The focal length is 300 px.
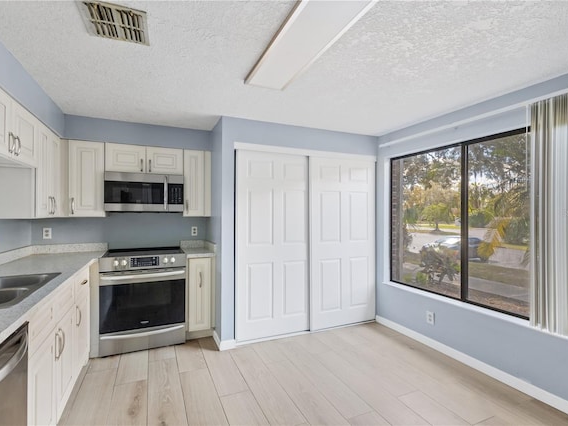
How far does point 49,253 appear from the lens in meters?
3.08

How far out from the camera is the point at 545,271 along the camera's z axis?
7.35 feet

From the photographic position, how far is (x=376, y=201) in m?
3.97

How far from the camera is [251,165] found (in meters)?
3.24

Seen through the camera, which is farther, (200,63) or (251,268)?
(251,268)

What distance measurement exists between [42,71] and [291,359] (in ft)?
10.2

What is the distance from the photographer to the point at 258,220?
10.7ft

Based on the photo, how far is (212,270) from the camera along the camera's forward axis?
3.37 meters

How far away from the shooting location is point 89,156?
3.11 meters

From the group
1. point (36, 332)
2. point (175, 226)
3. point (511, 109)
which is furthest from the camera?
point (175, 226)

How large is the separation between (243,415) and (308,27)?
8.12ft

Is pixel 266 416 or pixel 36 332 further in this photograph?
pixel 266 416

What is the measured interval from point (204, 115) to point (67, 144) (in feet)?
4.66

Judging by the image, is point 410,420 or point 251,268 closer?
point 410,420

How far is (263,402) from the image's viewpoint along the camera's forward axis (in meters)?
2.23

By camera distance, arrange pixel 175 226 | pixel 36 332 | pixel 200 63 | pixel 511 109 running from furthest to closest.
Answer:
1. pixel 175 226
2. pixel 511 109
3. pixel 200 63
4. pixel 36 332

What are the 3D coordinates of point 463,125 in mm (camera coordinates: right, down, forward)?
(1716, -839, 2917)

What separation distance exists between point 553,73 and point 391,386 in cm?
264

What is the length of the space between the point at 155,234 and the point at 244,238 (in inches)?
47.8

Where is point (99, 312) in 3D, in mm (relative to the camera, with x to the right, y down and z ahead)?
(-1777, 956, 2858)

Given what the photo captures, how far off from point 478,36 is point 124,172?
321cm

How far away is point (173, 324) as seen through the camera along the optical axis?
314cm

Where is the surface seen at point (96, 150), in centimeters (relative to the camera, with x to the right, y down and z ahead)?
(-198, -66, 313)
